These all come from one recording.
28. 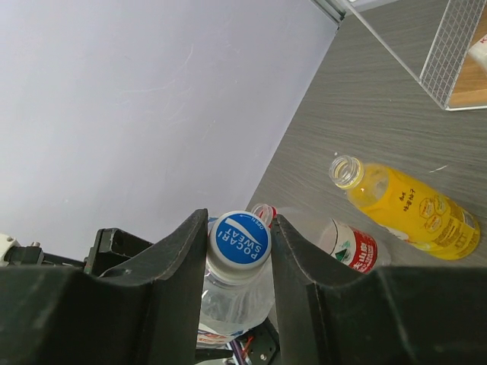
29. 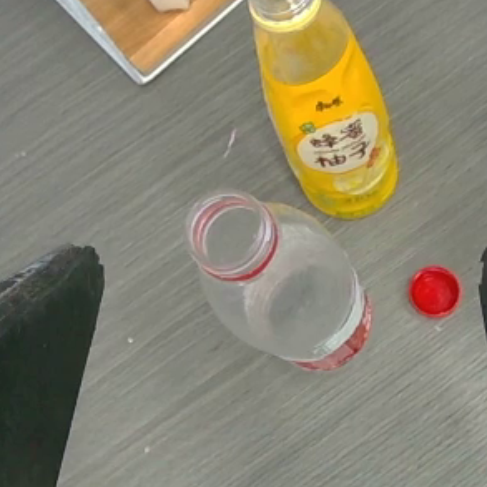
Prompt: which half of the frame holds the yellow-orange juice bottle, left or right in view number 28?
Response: Right

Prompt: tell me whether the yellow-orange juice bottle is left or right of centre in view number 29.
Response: Right

